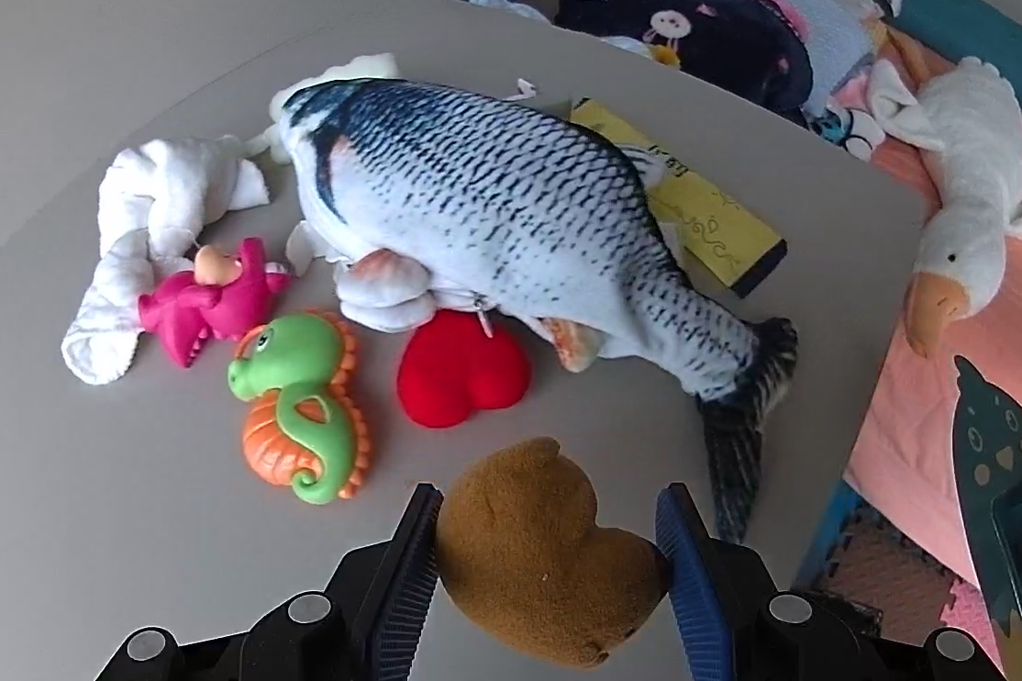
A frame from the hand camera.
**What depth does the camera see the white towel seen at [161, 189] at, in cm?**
20.8

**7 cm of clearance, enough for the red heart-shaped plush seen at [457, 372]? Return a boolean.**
True

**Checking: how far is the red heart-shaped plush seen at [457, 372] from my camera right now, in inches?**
7.7

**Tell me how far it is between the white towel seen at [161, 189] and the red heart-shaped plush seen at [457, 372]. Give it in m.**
0.172

